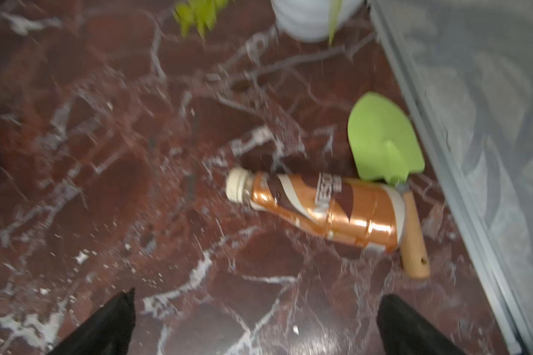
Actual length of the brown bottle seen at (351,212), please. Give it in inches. 6.5 in end to end.
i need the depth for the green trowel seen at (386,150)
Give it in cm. About 27.2 cm.
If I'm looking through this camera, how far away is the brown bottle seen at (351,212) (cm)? Looks like 22.0 cm.
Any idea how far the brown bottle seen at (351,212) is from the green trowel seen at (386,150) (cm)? roughly 9.5 cm
